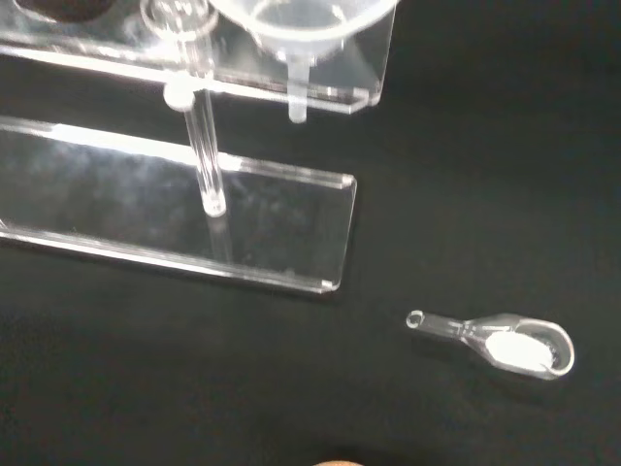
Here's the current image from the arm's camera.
Operator: At what distance from the camera does the surface at (531, 432) appear? Measure in inches. No need to be exact.
Robot: roughly 14in
Operator: At what distance from the camera does the surface at (473, 17) appear? Measure in inches. No need to be exact.
Robot: roughly 22in
Operator: At what distance from the camera does the surface at (293, 333) appear? Measure in inches. No need to be exact.
Robot: roughly 15in
Operator: At what distance from the camera does the surface at (441, 449) appear? Measure in inches. No need to be exact.
Robot: roughly 14in
Operator: At what distance from the camera does the surface at (450, 434) appear? Measure in inches. No need to be exact.
Robot: roughly 14in
Operator: At what distance from the camera does the surface at (355, 275) appear? Measure in inches. No need to be exact.
Robot: roughly 16in
Operator: Depth estimate for the surface at (346, 95), please. Measure in inches. No need to be exact.
Robot: roughly 10in
Operator: What's the as-the-crow-flies distance from the surface at (450, 434) to the surface at (355, 275)? Measure in inches. No need to be exact.
Robot: roughly 5in
